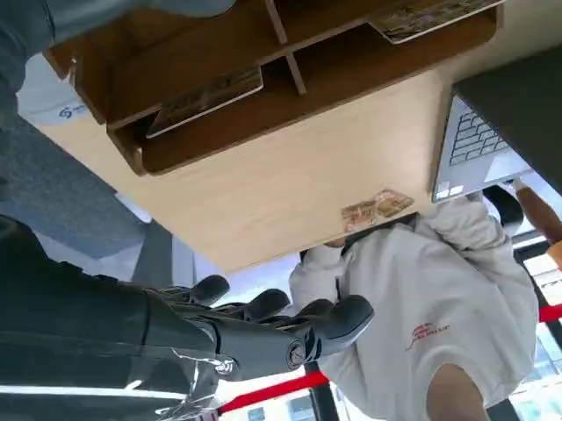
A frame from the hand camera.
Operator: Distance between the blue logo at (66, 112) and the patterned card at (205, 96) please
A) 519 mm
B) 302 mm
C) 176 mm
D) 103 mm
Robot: C) 176 mm
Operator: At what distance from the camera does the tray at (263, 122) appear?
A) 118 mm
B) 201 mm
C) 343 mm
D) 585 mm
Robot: B) 201 mm
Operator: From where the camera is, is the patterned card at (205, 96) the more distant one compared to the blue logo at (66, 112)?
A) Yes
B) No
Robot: B) No
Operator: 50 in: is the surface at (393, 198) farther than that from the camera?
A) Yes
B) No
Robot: B) No
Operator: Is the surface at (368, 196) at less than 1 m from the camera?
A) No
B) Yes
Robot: B) Yes
